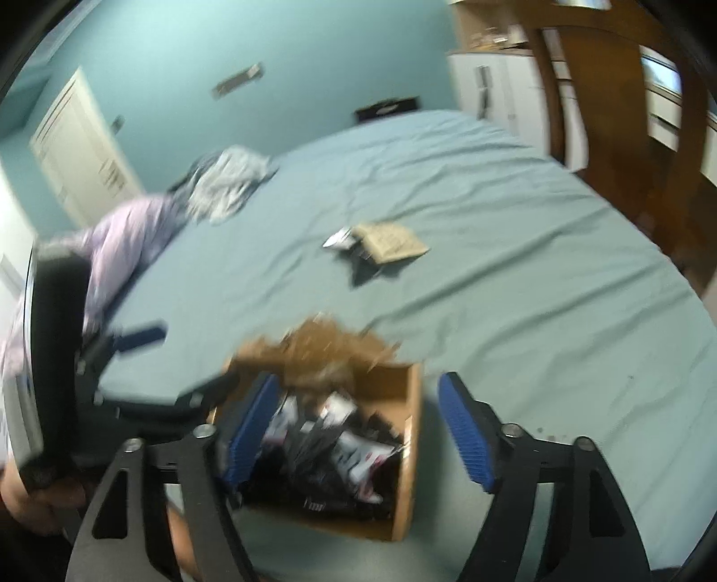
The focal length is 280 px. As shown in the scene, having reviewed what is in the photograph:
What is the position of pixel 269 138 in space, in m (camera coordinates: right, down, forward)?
(-0.539, -1.028, 1.392)

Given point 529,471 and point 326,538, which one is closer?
point 529,471

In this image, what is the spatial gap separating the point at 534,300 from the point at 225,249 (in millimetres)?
554

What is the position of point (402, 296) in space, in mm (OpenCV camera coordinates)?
(50, -15, 323)

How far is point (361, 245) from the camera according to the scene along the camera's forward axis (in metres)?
0.354

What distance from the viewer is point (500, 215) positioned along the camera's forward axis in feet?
1.190

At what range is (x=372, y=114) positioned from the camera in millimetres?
1330

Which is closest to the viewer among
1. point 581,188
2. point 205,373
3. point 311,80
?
point 205,373

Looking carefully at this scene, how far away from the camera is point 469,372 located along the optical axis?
24.8 centimetres

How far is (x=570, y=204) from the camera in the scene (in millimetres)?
337

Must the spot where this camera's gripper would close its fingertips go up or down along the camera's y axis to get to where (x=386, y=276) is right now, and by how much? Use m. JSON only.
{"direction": "up", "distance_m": 0.077}

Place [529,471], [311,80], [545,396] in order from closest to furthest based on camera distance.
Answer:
[529,471] < [545,396] < [311,80]

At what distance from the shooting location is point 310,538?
0.186 meters

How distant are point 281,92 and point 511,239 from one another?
1585 millimetres

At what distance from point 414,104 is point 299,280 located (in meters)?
1.521

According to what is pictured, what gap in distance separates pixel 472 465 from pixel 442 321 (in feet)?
0.735

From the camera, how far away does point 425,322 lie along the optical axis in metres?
0.296

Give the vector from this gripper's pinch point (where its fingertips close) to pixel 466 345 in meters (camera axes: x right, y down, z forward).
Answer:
(0.106, 0.000, 0.137)

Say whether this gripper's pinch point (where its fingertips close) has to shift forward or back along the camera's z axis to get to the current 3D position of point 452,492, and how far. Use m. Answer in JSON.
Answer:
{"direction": "forward", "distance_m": 0.059}

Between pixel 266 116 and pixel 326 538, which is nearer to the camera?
pixel 326 538

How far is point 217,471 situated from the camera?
61mm

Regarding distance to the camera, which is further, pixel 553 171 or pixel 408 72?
pixel 408 72

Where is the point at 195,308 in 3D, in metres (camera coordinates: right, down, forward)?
(-0.275, -0.001, 0.414)

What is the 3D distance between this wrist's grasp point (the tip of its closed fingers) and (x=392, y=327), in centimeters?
17.6

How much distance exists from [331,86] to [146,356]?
1614 mm

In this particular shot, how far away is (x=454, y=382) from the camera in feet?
0.353

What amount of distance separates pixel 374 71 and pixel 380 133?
3.139 feet
